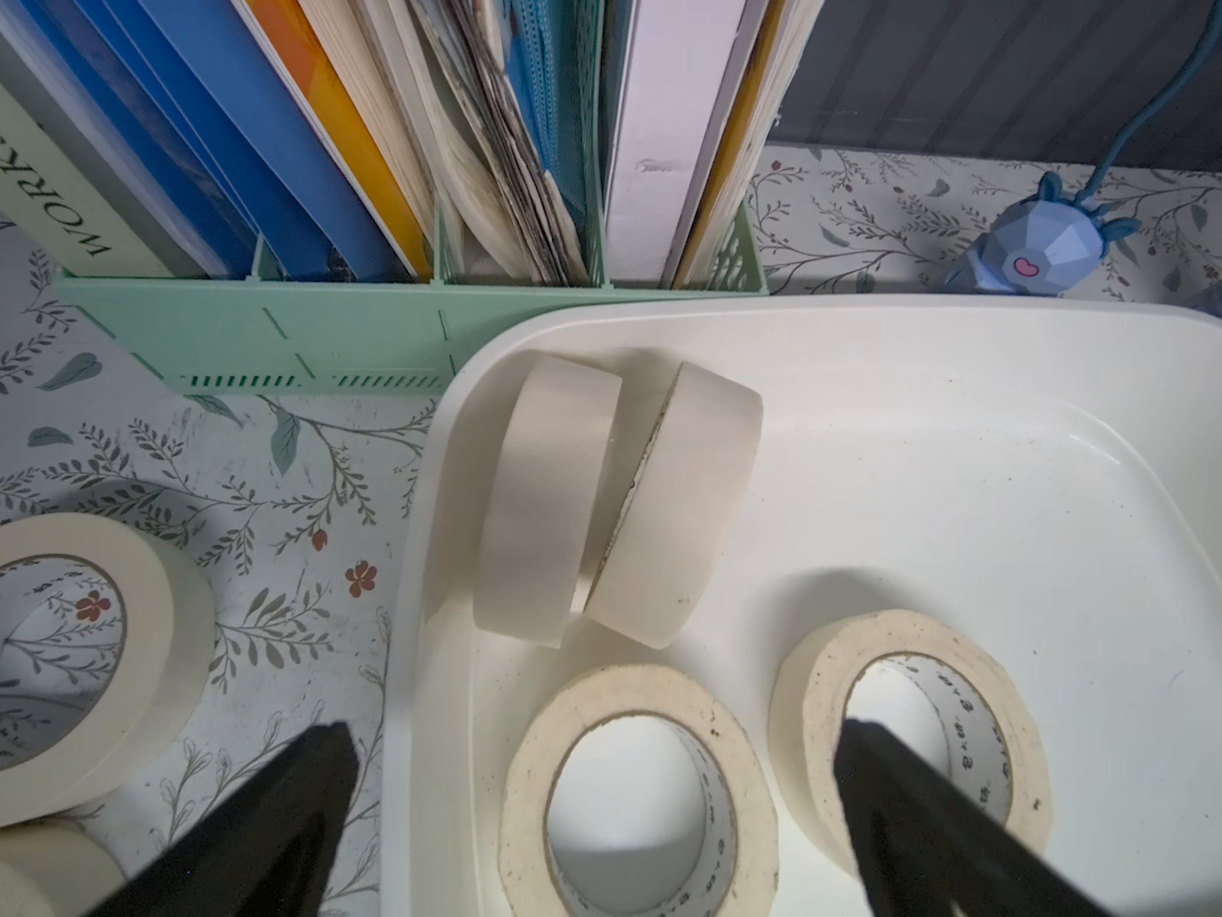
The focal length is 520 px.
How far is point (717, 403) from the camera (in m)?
0.20
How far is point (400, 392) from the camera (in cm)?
30.8
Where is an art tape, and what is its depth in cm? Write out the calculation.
Location: (551, 466)
Edges: (492, 488), (592, 510)
Size in the image = √((592 - 492)² + (510 - 488)²) = 102 px
Real size ≈ 3.7 cm
Distance = focal length · real size / size in the image = 520 · 3.7 / 102 = 18.9 cm
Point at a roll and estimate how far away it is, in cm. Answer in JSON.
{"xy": [31, 673], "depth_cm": 24.2}
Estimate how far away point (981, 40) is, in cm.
40.1
